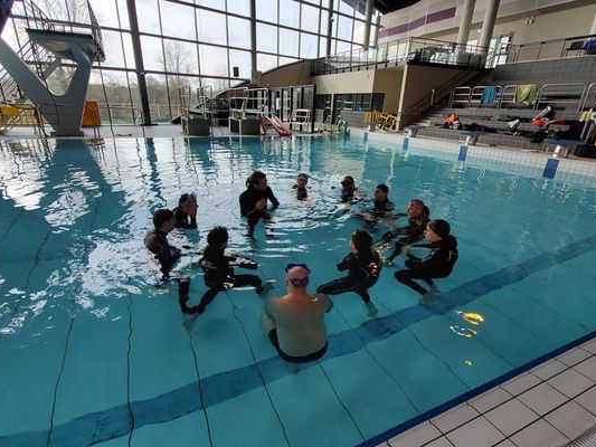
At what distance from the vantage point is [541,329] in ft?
8.36

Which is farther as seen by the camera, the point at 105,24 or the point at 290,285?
the point at 105,24

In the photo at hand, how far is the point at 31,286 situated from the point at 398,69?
55.0ft

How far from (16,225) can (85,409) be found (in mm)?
3652

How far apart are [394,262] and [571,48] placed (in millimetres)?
15641

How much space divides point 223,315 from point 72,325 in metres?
1.13

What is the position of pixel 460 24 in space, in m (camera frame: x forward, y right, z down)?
(18.62, 9.31, -11.46)

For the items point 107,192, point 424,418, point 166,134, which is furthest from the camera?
point 166,134

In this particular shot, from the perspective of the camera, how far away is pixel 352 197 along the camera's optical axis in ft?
17.9

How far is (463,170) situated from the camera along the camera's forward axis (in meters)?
8.53

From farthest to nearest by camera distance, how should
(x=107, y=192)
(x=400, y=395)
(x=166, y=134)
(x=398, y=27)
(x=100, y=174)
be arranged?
(x=398, y=27)
(x=166, y=134)
(x=100, y=174)
(x=107, y=192)
(x=400, y=395)

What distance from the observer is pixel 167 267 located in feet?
10.0

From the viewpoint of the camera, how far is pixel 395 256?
3546 millimetres

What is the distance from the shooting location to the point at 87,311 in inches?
102

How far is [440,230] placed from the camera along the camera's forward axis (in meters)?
2.78

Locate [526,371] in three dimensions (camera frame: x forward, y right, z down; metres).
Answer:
(1.81, 1.27, 0.83)

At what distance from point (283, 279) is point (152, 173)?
17.2 ft

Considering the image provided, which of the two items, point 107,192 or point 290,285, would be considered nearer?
point 290,285

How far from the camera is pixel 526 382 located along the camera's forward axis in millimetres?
1671

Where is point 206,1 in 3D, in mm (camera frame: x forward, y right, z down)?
(16681, -4779, -11558)

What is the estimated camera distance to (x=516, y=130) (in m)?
10.3

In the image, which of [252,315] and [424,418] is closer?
[424,418]

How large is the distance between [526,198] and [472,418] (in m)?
6.01
